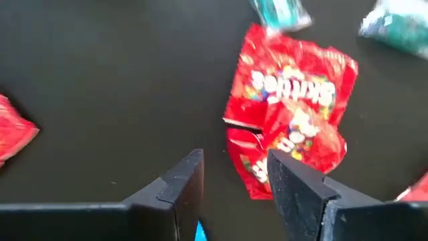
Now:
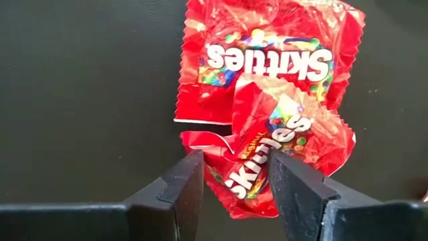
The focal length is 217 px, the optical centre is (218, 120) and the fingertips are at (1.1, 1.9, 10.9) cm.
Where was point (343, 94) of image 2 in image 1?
[341, 116]
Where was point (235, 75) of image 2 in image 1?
[269, 95]
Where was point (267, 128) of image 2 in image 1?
[287, 131]
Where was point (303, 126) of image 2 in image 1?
[311, 133]
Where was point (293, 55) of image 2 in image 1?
[310, 85]
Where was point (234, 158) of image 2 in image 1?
[262, 149]
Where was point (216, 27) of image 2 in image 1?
[260, 62]
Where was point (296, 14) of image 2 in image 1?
[314, 60]
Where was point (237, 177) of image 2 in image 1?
[261, 165]
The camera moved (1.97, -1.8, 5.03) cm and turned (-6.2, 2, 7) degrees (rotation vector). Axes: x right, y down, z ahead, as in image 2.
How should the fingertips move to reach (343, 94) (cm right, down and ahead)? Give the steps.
In image 1: (341, 116)
Lens distortion: small
Corrected for the turn = (341, 116) rotated by (6.2, -2, -7) degrees = (330, 78)
Shift in y = 78 - 94 = -16 px
Pixels from centre = 78 - 120 = -42 px
Depth = (focal length × move down - pixels from centre × move ahead) / shift = (217 × (-1.8) - (-42) × 5.03) / (-16) = (-390.6 - (-211.26)) / (-16) = -179.34 / (-16) = 11.2 cm
Right of the camera = (x - centre x) × depth / focal length = (343 - 218) × 11.2 / 217 = 6.5 cm
Down from the camera = (y - centre y) × depth / focal length = (94 - 120) × 11.2 / 217 = -1.3 cm
From the fingertips = (right, down, depth) - fingertips = (6.5, -1.3, 11.2) - (1.1, 1.9, 10.9) = (5.4, -3.2, 0.3) cm
Between the fingers? no
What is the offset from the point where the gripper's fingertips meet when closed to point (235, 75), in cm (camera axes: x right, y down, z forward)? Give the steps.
In image 1: (269, 95)
Lens distortion: small
Corrected for the turn = (269, 95) rotated by (6.2, -2, -7) degrees = (257, 65)
Shift in x = 257 - 235 = 22 px
Pixels from centre = 257 - 218 = 39 px
Depth = (focal length × move right - pixels from centre × move ahead) / shift = (217 × 1.97 - 39 × 5.03) / 22 = (427.49 - 196.17) / 22 = 231.32 / 22 = 10.5 cm
Right of the camera = (x - centre x) × depth / focal length = (235 - 218) × 10.5 / 217 = 0.8 cm
Down from the camera = (y - centre y) × depth / focal length = (75 - 120) × 10.5 / 217 = -2.2 cm
From the fingertips = (right, down, depth) - fingertips = (0.8, -2.2, 10.5) - (1.1, 1.9, 10.9) = (-0.3, -4.1, -0.4) cm
Between the fingers? no
